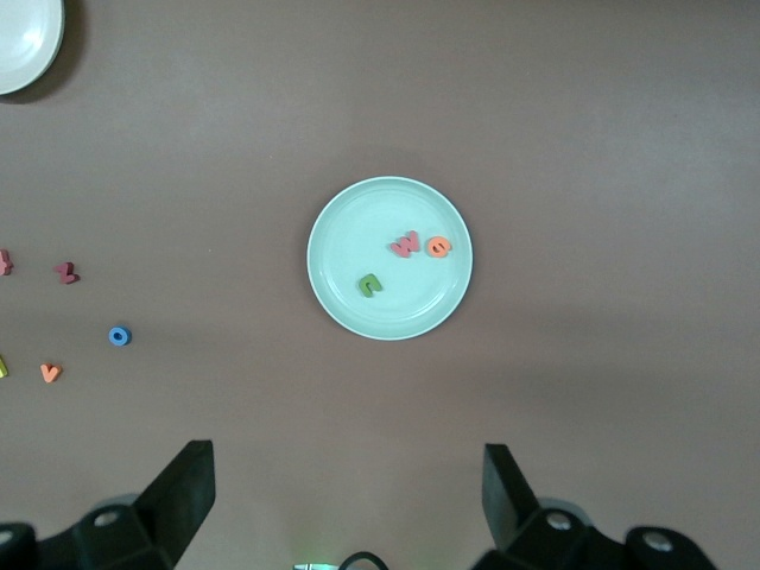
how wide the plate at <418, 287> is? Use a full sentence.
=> The span of the plate at <418, 287> from edge to edge is 19.8 centimeters.
